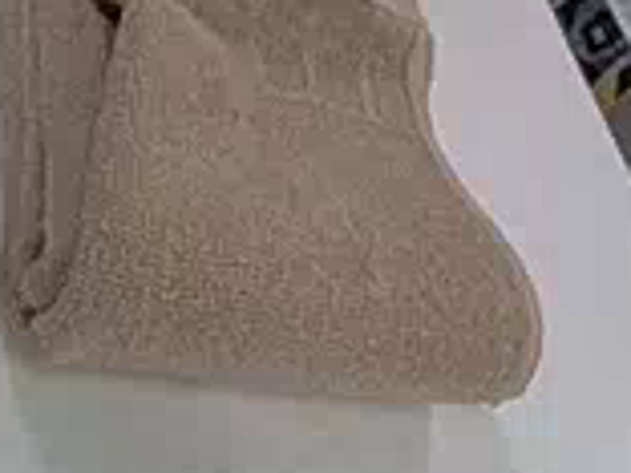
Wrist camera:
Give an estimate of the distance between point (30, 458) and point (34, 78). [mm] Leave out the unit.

113

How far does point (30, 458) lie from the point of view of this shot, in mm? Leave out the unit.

225

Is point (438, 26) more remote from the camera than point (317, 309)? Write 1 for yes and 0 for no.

1

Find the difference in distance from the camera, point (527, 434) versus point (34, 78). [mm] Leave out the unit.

97

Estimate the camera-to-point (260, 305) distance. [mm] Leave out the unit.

252

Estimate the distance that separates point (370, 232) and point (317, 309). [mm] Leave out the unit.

44

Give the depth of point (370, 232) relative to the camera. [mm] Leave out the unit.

296

